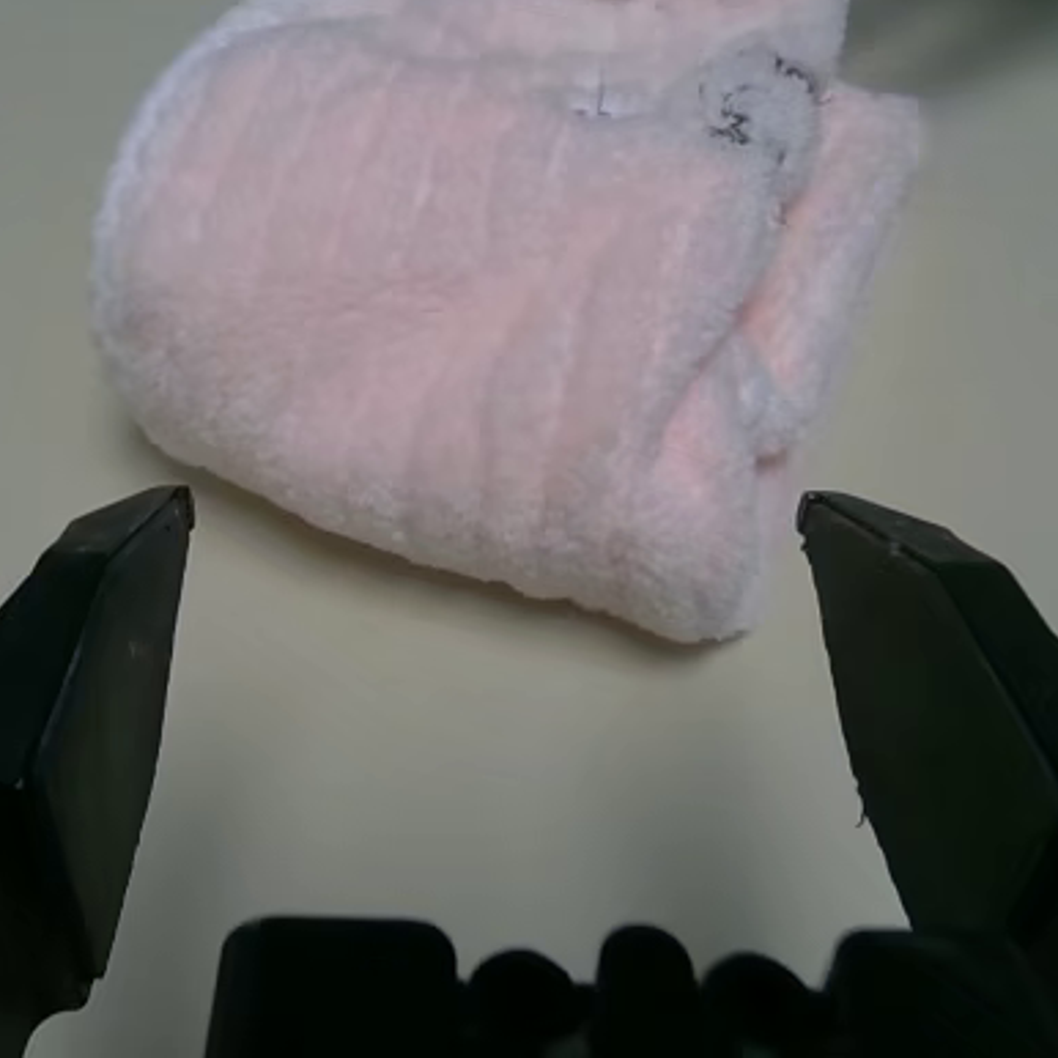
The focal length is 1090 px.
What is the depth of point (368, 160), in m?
0.208
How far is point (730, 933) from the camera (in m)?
0.162
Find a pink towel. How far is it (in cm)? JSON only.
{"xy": [486, 256], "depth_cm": 19.9}
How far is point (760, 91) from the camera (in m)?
0.222
